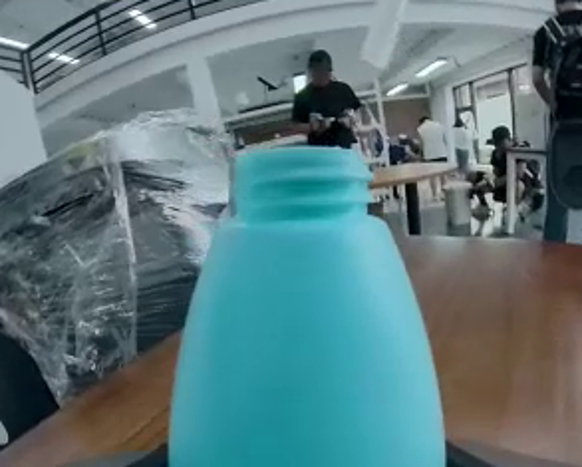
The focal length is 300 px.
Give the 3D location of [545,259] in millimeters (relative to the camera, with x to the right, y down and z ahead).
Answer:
(334, 19, 323)

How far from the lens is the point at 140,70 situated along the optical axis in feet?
11.07

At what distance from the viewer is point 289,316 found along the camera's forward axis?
0.05m

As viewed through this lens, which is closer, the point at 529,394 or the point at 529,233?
the point at 529,394

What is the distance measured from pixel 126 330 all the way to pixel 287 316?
424 mm

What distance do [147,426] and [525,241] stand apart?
0.53 meters

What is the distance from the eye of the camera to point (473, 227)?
273.3 cm

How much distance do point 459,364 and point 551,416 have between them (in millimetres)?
77

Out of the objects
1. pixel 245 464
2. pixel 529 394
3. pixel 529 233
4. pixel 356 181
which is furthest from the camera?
pixel 529 233

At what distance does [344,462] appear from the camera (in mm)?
42

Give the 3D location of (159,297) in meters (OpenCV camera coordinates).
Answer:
(-0.228, 0.104, 0.490)

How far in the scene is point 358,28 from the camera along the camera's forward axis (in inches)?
127.21

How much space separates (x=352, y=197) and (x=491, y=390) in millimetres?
193

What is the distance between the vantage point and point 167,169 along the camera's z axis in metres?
0.48

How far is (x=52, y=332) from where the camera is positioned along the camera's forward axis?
429mm

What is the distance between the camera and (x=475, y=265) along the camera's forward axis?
352mm

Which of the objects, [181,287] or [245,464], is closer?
[245,464]

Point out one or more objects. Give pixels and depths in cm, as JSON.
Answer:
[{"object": "teal egg-shaped spray bottle", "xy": [304, 438], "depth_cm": 4.4}]
